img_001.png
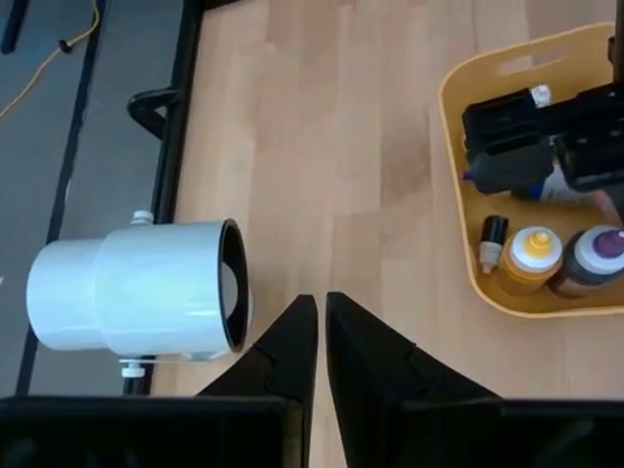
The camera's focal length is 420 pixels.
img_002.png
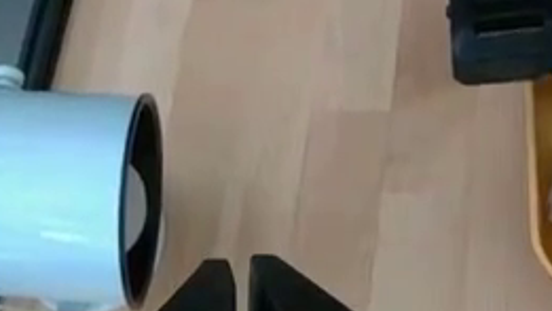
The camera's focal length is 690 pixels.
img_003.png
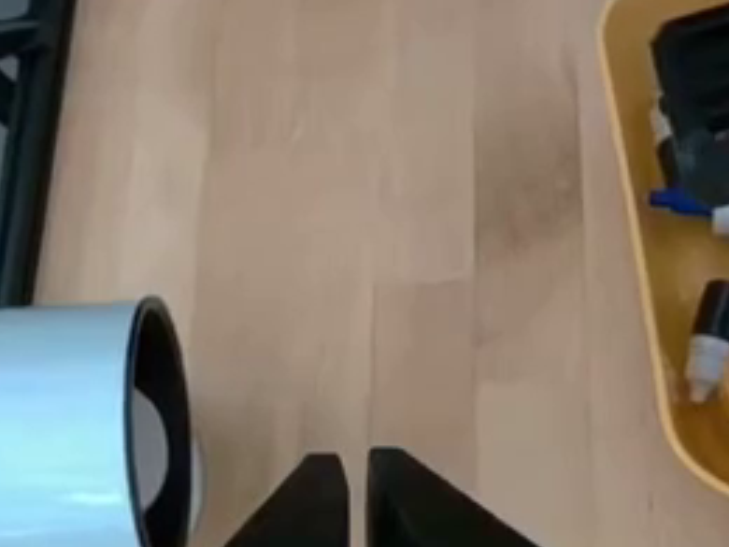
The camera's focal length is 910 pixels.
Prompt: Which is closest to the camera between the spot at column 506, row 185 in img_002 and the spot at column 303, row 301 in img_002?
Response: The spot at column 303, row 301 in img_002 is nearer.

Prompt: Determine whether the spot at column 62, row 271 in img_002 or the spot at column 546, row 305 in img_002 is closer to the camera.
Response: That would be the spot at column 62, row 271 in img_002.

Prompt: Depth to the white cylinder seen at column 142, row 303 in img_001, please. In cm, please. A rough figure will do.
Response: It's about 29 cm away.

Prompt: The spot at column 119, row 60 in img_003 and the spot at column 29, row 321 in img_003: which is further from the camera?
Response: It would be the spot at column 119, row 60 in img_003.

